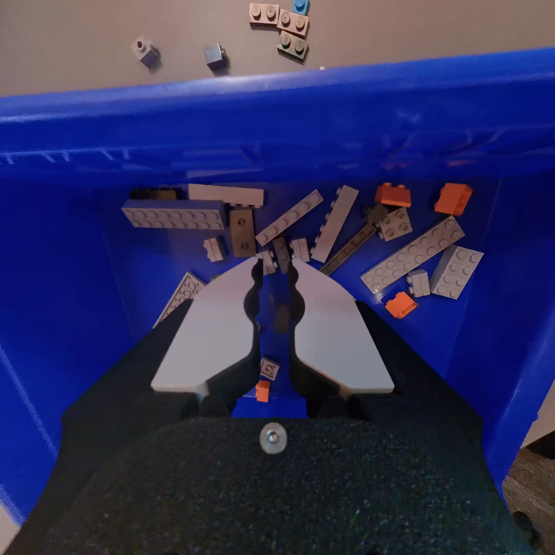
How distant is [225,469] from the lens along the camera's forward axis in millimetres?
44

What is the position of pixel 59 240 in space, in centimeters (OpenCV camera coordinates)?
(-13.6, -2.3, 14.6)

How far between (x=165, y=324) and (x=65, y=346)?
12.7 cm

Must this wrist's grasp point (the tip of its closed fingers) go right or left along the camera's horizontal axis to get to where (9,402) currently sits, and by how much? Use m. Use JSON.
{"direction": "left", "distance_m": 0.146}

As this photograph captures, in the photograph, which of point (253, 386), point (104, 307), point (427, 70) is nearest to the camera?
point (427, 70)

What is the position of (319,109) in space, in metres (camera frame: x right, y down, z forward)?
(0.010, -0.040, 0.055)

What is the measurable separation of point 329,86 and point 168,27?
0.155m

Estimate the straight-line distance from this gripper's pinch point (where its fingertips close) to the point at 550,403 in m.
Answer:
0.240

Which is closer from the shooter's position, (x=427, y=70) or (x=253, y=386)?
(x=427, y=70)

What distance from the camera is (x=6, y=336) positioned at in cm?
12.4

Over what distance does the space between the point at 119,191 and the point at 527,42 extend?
0.248 meters

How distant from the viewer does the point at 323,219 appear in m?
0.152

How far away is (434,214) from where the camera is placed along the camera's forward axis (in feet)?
0.471

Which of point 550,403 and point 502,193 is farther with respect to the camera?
point 550,403

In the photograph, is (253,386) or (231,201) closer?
(253,386)

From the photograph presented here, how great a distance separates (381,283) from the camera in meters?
0.159

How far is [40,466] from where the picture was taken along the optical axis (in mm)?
144

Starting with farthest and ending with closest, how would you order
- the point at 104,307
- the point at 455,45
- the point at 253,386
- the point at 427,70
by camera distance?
1. the point at 104,307
2. the point at 455,45
3. the point at 253,386
4. the point at 427,70

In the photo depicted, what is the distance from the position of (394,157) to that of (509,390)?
0.467ft

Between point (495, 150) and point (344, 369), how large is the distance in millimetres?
97

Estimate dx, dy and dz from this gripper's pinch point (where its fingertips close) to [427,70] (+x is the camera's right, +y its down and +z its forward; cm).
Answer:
(3.0, -3.1, -9.9)

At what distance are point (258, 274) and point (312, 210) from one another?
62 millimetres

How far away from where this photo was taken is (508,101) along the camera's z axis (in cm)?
5.2

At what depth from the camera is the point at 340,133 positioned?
2.73 inches

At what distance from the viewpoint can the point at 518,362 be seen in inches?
4.91

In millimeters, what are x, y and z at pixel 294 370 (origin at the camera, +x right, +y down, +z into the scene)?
(5, 29, 73)

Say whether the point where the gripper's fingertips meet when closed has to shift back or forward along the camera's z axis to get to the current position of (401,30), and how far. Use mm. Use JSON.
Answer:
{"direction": "back", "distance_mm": 21}
